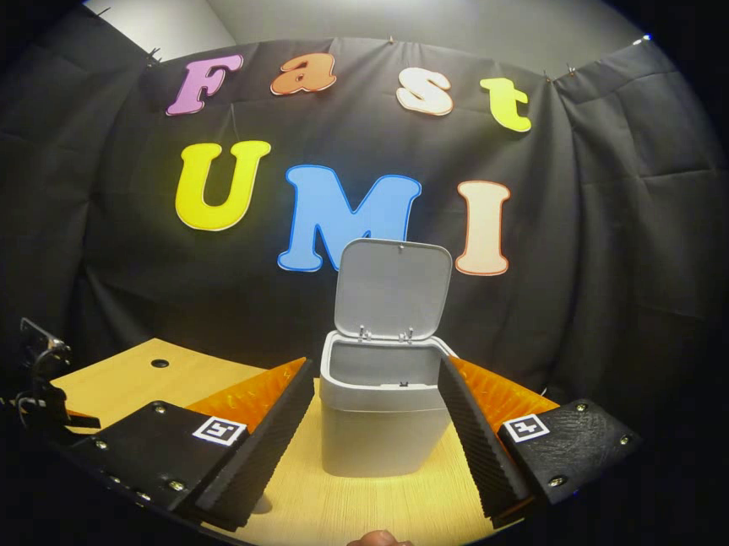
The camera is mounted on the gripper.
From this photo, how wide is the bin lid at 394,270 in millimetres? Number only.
193
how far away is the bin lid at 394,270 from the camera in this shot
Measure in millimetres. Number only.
444
